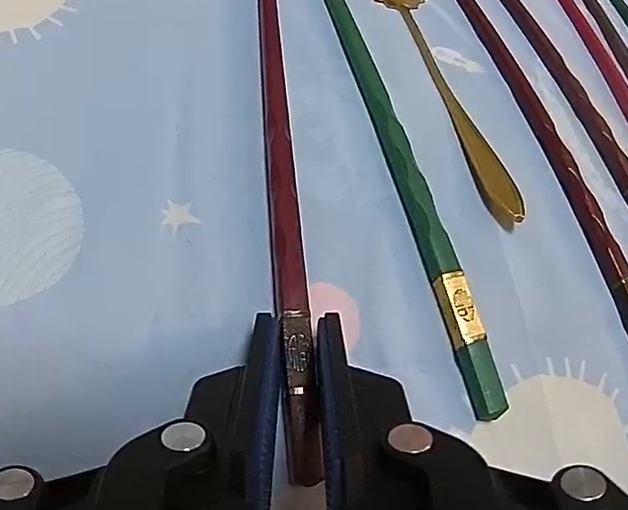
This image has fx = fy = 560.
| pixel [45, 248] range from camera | 0.129m |
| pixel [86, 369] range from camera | 0.120m |
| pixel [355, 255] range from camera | 0.148m |
